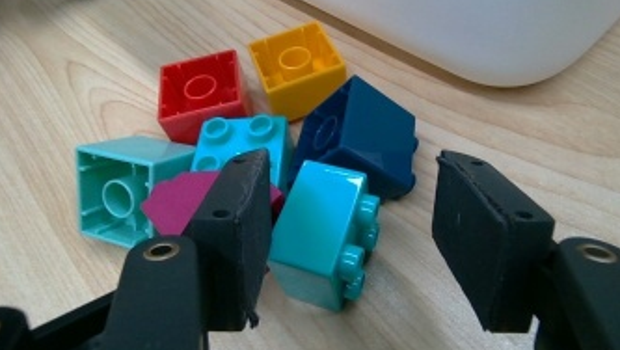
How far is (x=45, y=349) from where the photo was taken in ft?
0.208

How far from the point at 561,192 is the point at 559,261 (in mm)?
79

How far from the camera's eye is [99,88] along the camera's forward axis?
202mm

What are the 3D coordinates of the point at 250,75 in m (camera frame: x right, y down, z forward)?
(-0.028, -0.047, 0.190)

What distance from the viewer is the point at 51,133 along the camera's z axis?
0.619ft

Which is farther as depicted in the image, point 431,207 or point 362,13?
point 362,13

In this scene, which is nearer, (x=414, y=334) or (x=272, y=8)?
(x=414, y=334)

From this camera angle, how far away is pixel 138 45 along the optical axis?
0.712 ft

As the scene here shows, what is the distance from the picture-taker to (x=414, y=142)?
140mm

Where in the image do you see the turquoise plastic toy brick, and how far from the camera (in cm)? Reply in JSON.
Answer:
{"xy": [326, 231], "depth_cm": 10.2}

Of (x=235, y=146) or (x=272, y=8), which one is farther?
(x=272, y=8)

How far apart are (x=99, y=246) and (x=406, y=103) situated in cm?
13.1

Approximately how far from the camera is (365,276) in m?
0.129

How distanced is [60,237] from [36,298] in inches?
0.92

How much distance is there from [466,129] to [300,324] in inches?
3.74

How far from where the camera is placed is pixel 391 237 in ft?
0.442

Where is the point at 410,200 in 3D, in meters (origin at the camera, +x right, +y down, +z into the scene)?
(0.035, 0.009, 0.141)

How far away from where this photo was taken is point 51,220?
160mm
